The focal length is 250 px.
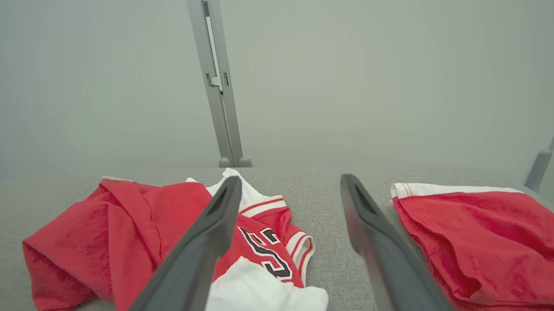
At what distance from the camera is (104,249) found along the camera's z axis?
0.714 ft

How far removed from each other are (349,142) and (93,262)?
683 millimetres

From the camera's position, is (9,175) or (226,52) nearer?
(226,52)

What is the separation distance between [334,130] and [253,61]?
0.305 m

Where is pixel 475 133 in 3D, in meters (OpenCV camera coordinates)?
(0.588, -0.065, 0.718)

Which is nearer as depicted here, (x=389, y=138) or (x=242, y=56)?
(x=242, y=56)

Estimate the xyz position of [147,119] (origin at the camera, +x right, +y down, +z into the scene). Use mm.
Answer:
(-405, -111, 780)

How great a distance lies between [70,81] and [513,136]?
4.393 ft

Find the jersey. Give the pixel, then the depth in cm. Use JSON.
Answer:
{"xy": [126, 235], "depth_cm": 21.7}

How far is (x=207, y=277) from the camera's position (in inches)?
2.89

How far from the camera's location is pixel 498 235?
0.771ft

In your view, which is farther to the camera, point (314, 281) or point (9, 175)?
point (9, 175)

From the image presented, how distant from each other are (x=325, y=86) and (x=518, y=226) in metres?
0.542

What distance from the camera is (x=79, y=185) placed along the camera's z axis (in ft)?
1.456

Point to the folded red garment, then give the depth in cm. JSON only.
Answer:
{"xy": [488, 249], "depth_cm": 20.1}

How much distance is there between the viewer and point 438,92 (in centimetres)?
67.6

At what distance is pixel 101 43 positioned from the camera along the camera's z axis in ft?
2.268

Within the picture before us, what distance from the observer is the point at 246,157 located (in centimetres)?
81.5

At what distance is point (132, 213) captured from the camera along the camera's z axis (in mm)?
238
